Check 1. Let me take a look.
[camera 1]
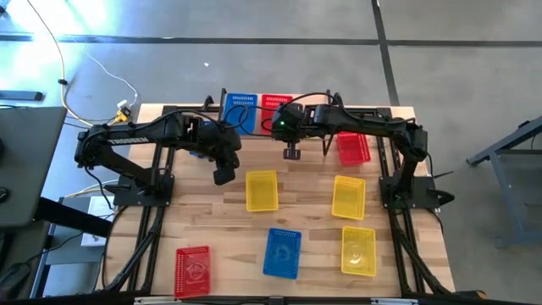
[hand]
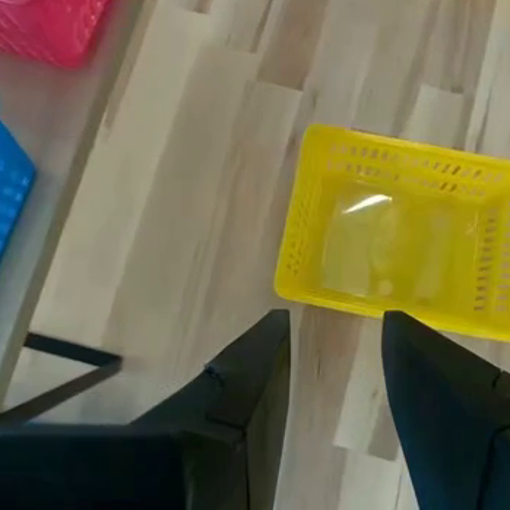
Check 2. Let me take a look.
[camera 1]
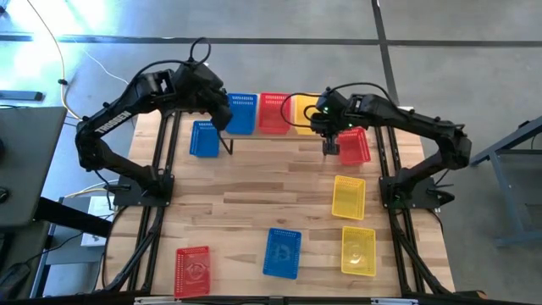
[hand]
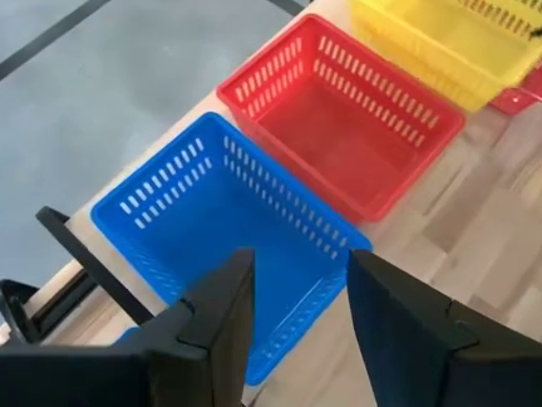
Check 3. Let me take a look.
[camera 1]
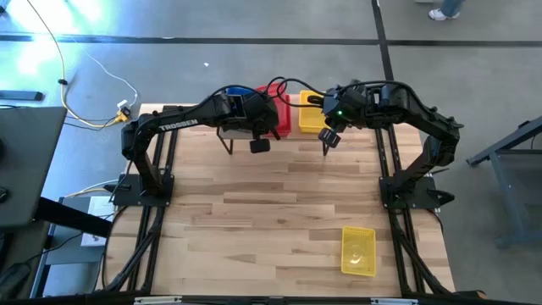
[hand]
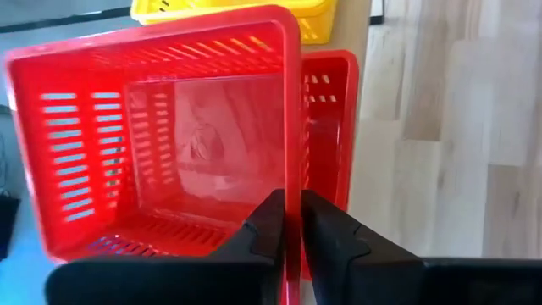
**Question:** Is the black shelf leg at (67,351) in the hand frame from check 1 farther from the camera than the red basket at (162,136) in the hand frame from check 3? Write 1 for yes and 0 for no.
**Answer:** 1

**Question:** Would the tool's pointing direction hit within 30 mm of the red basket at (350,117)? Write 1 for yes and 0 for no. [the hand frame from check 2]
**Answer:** 0

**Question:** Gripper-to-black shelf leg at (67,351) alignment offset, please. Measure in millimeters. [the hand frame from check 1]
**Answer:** 178 to the left, then 127 down

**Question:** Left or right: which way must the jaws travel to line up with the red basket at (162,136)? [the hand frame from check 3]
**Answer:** left

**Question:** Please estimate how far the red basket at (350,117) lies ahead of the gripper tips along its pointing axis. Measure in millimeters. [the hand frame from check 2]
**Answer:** 271

